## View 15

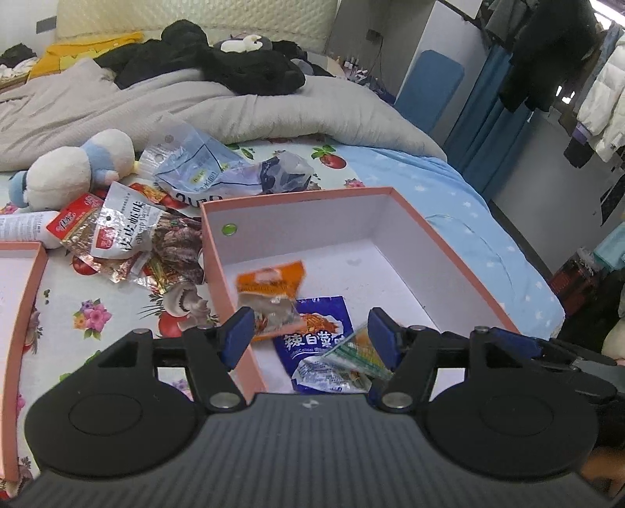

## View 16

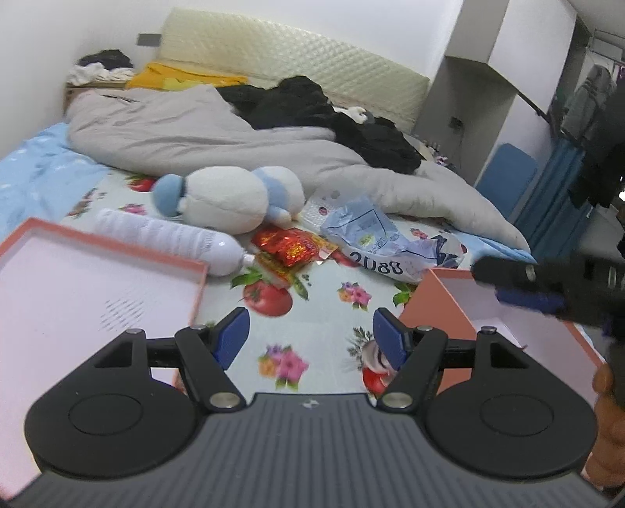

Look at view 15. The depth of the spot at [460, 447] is 4 cm.
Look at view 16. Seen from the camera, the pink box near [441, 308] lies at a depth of 33 cm.
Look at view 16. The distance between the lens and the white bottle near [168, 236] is 35 cm.
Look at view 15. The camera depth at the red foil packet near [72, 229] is 32 cm.
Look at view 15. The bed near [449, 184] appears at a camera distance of 83 cm.
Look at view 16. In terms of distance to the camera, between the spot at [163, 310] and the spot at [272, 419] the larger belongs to the spot at [163, 310].
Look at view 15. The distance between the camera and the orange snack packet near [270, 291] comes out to 34 cm.
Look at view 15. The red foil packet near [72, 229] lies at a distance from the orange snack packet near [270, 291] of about 31 cm.
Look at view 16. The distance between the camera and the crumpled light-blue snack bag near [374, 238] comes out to 56 cm.
